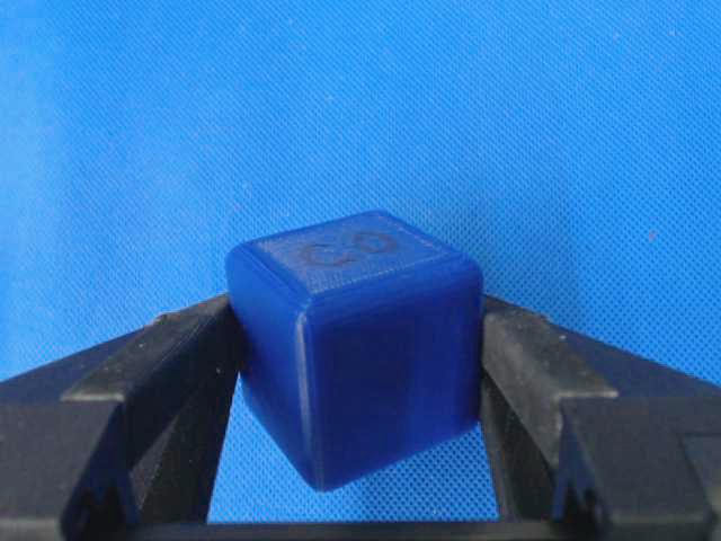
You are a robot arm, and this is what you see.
The breadth of the blue block at 355,344 is about 4.9 cm.
The blue cloth at 506,135 and the blue block at 355,344 differ in depth, and the closer of them is the blue block.
The blue block at 355,344 lies at a distance from the blue cloth at 506,135 of about 10.1 cm.
